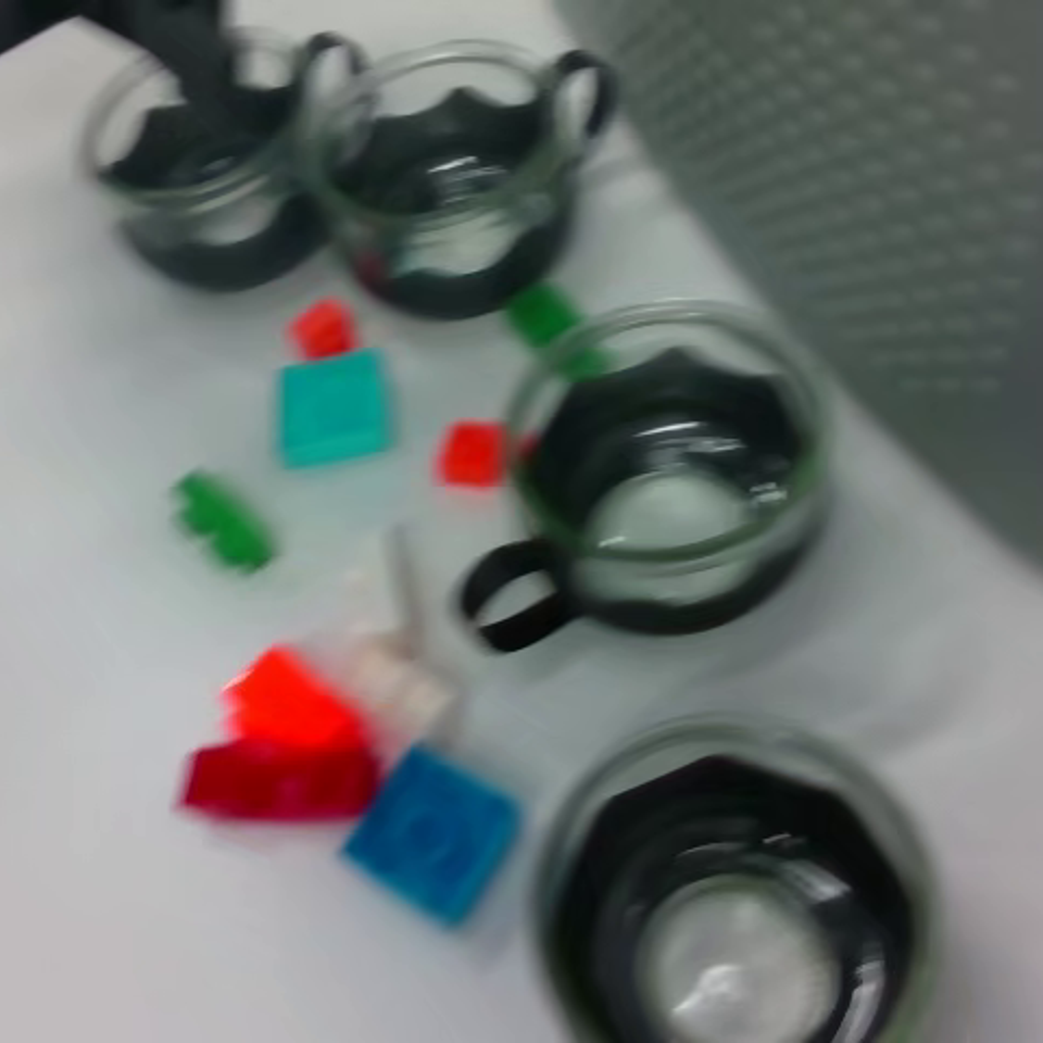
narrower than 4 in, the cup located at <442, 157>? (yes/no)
yes
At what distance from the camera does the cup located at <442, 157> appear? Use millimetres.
413 mm
